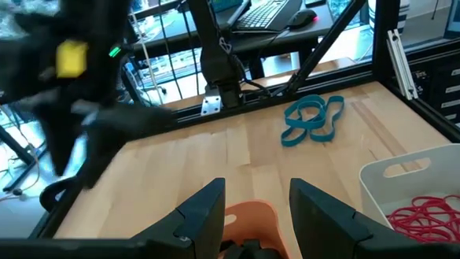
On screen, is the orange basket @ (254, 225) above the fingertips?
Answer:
No.
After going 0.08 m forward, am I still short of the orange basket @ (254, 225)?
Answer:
yes
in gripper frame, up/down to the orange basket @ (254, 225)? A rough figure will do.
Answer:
Shift 0.15 m down to line up.
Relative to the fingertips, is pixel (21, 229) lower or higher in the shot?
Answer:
Pixel (21, 229) is lower in the shot.
